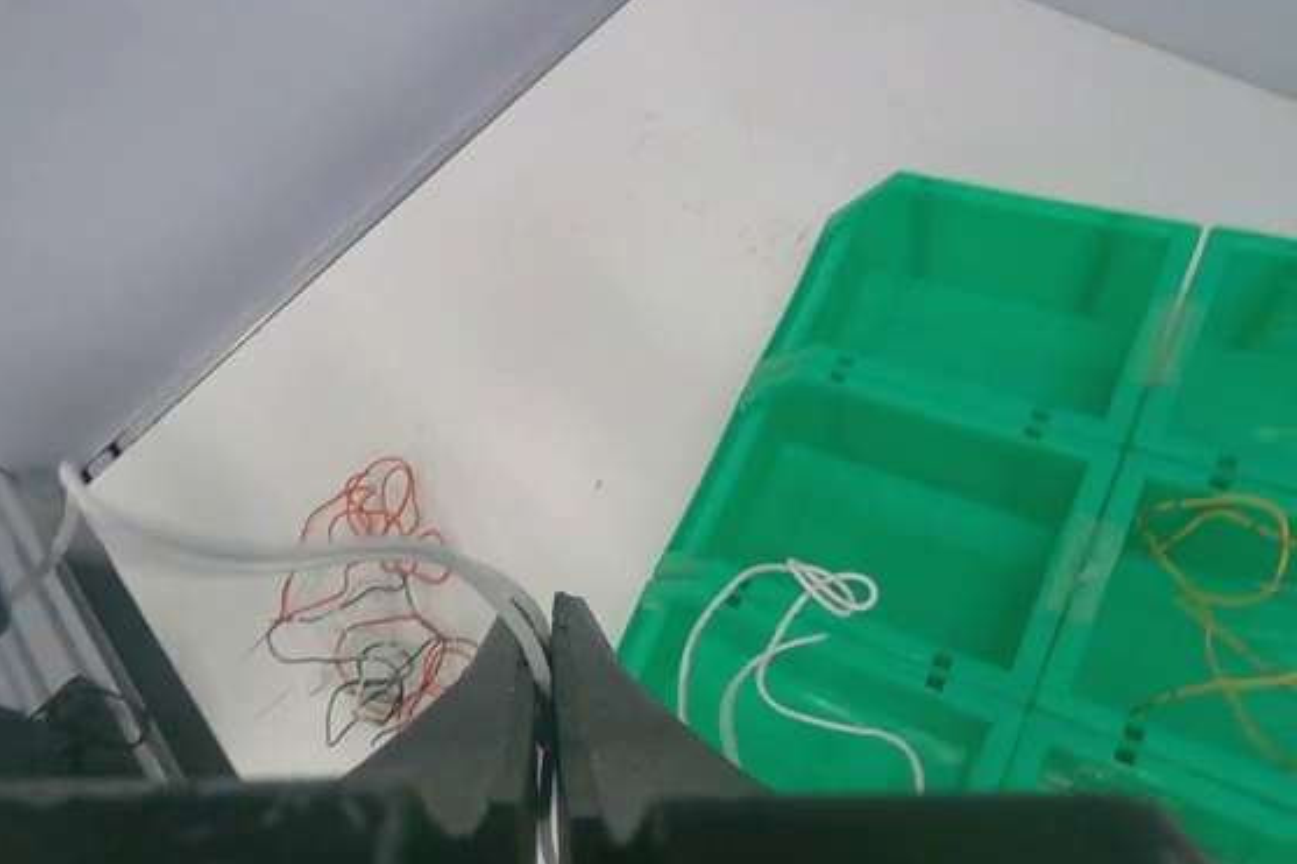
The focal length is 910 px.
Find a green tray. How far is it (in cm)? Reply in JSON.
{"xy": [988, 299], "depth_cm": 50.6}
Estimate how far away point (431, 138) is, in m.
0.760
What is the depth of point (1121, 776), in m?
0.339
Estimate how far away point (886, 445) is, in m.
0.457
